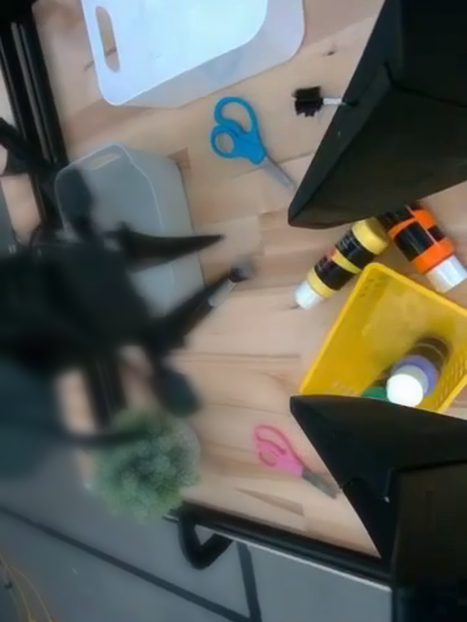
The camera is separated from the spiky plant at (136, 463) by nineteen inches.
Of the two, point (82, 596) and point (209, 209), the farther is point (82, 596).
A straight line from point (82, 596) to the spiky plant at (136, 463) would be one hundred thirty-three inches long.
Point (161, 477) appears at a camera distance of nineteen inches.
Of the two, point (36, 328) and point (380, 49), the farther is point (36, 328).
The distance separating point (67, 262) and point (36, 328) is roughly two inches.
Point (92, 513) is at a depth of one hundred two inches.
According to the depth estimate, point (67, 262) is nine inches from the camera.
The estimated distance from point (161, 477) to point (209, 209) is thirteen inches.
